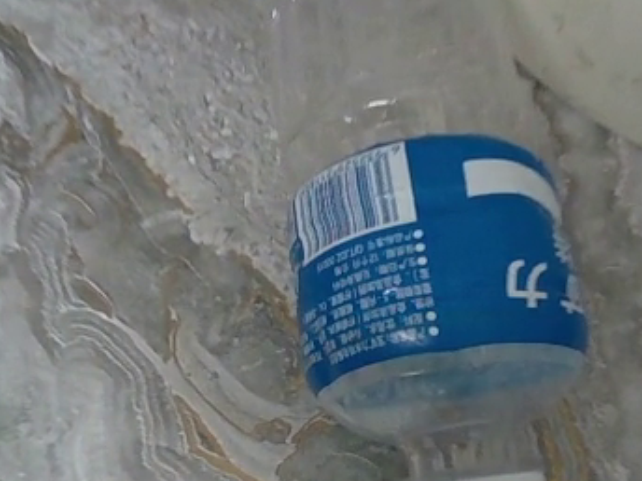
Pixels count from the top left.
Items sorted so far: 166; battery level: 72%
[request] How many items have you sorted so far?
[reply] I have sorted 166 items so far.
[request] Which is at less depth: the blue label @ (x=435, y=288) or the surface at (x=178, y=6)?
[reply] the blue label @ (x=435, y=288)
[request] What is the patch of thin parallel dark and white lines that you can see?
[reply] A barcode
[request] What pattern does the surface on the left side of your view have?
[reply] Marble-like wavy veins
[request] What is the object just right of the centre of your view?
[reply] A plastic bottle
